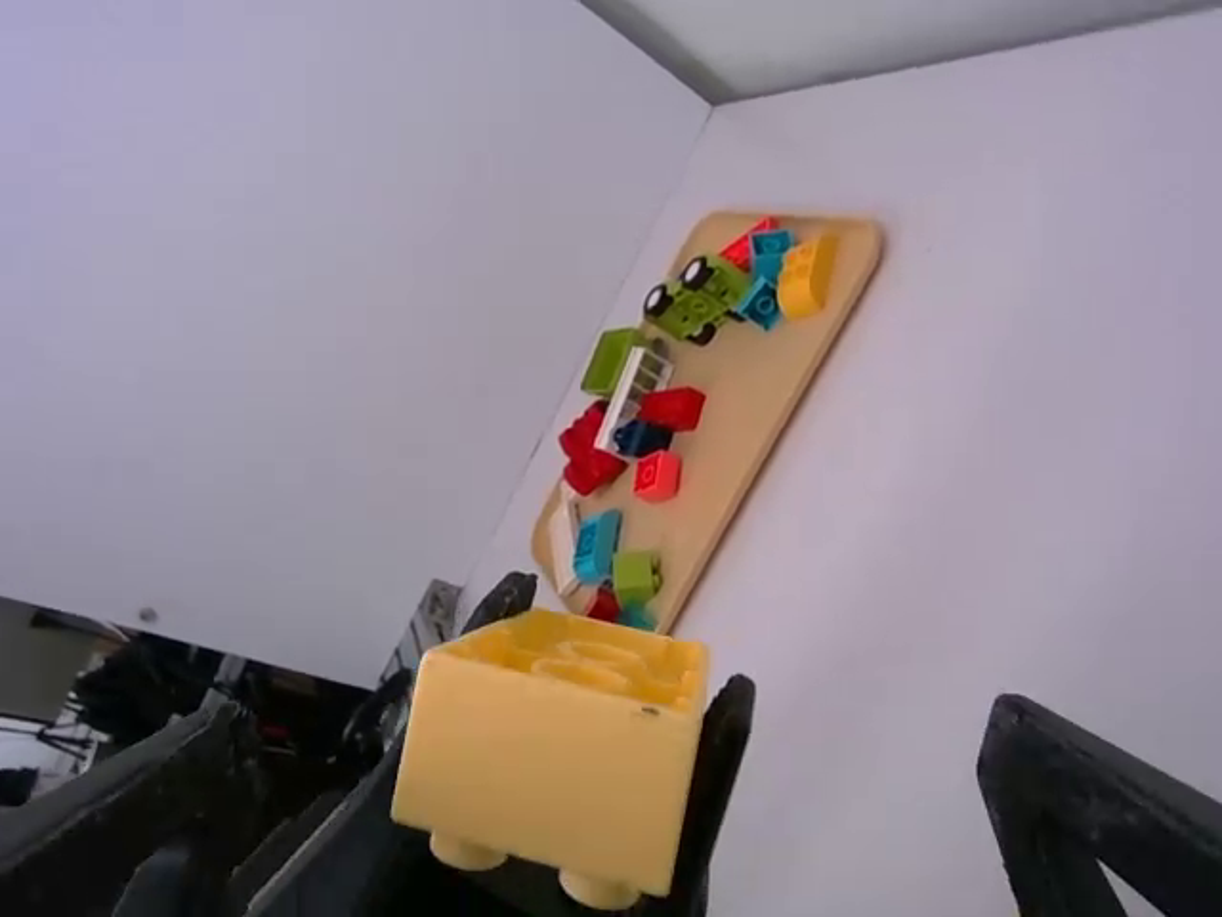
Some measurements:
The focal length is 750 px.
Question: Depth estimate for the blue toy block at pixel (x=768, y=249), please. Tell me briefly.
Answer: Estimated at 0.581 meters.

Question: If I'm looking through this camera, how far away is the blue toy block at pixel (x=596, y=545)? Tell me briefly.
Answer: Close to 0.631 meters.

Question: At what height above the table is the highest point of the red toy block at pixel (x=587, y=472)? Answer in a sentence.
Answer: It reaches 0.032 meters.

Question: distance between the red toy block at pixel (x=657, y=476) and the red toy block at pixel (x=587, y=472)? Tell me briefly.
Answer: Close to 0.105 meters.

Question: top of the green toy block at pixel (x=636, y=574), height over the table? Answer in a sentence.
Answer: It reaches 0.025 meters.

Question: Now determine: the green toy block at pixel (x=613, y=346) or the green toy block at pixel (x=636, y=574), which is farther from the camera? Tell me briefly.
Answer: the green toy block at pixel (x=613, y=346)

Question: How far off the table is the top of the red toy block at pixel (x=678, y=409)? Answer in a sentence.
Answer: It reaches 0.028 meters.

